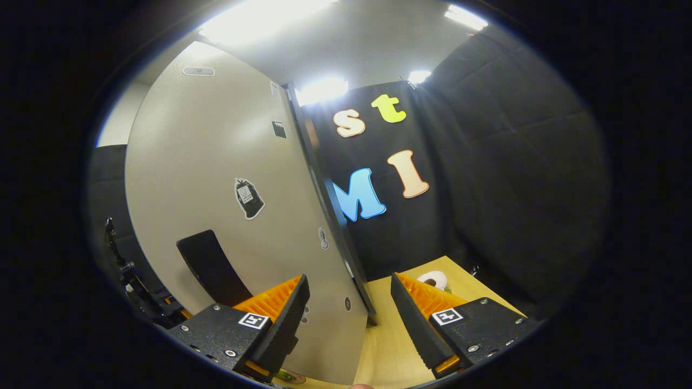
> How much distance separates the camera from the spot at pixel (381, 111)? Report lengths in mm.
1124
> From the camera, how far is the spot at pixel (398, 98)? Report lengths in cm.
115.2
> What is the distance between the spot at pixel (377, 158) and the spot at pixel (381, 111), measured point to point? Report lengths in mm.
469
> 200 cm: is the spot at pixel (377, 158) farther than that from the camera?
No
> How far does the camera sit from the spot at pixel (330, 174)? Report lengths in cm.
103.3
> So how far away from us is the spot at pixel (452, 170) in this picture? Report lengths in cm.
89.9
